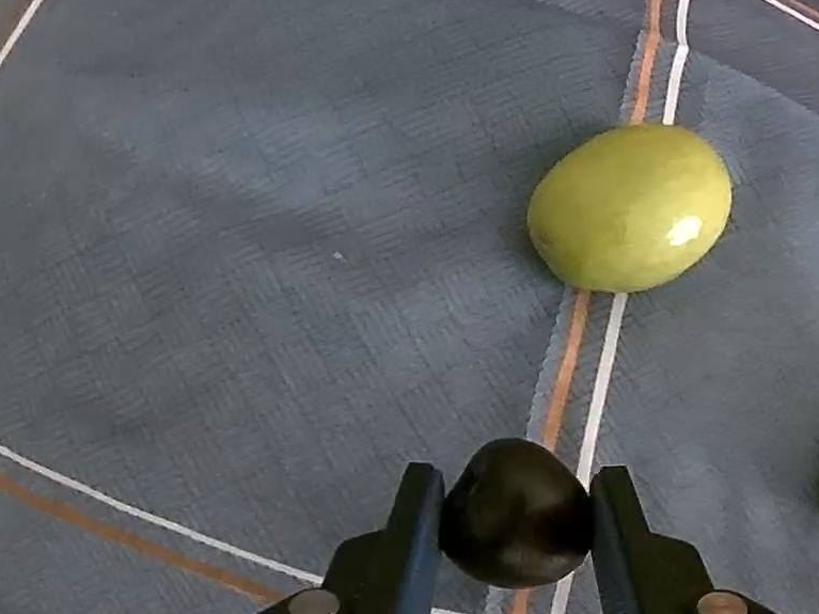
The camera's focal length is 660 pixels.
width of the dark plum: 3cm
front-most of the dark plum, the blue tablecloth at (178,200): The dark plum
